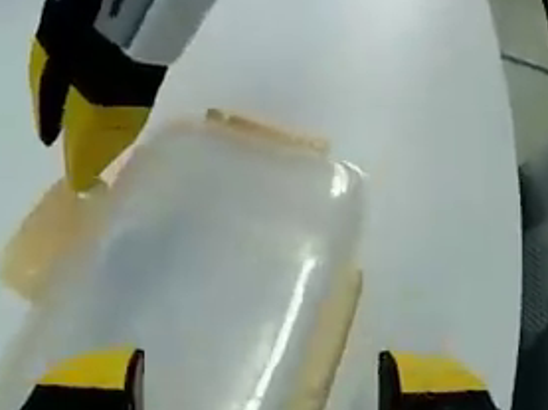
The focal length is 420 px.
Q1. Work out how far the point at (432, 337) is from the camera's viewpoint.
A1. Around 21.0 cm.

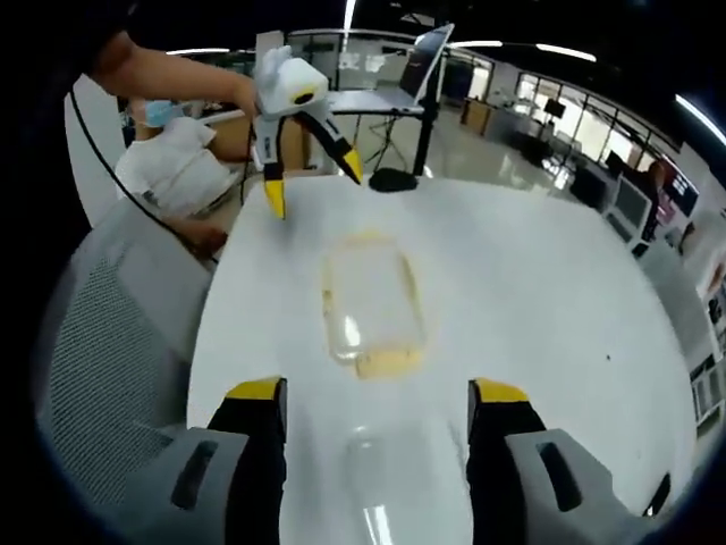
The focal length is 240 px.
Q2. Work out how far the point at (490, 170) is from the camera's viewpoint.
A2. Around 270.1 cm.

